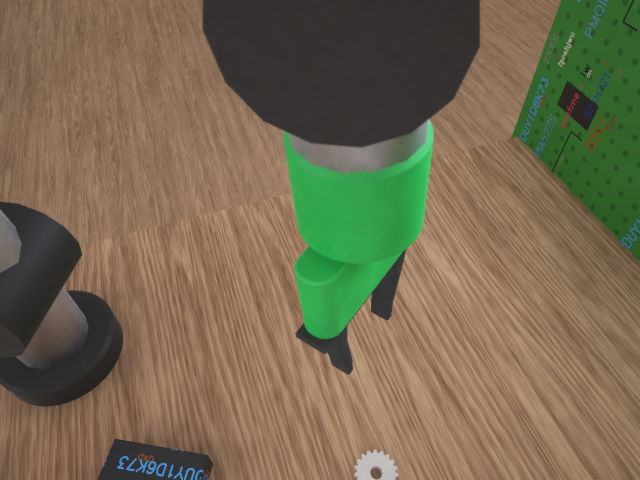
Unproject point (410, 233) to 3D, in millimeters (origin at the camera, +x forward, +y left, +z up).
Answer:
(257, -48, 3)

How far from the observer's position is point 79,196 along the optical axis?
1708 mm

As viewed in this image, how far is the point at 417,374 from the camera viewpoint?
0.493m

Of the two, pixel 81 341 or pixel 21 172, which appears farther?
pixel 21 172

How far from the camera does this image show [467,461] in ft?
1.442

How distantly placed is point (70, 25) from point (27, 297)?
2649mm

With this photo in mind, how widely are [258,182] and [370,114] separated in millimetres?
1592

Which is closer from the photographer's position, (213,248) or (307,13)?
(307,13)

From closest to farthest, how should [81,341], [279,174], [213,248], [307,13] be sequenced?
1. [307,13]
2. [81,341]
3. [213,248]
4. [279,174]

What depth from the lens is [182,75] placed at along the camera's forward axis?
2199 millimetres

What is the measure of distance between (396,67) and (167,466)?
38.8cm

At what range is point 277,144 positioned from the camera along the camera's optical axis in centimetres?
187.8

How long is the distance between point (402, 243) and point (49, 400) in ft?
1.297

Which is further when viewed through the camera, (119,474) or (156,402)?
(156,402)

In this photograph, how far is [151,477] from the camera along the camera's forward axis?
0.408 meters

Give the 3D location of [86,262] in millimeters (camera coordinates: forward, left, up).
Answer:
(591, 284, -27)

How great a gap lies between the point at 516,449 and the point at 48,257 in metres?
0.445

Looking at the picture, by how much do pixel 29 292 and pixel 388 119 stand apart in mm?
340

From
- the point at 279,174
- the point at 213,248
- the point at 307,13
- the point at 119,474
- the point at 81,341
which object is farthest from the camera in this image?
the point at 279,174

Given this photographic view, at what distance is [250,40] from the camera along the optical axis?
0.531 feet

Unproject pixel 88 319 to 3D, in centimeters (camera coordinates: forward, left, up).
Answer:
(49.9, 23.8, -8.2)

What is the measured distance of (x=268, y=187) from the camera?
1725mm

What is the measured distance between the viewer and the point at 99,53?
233.2cm
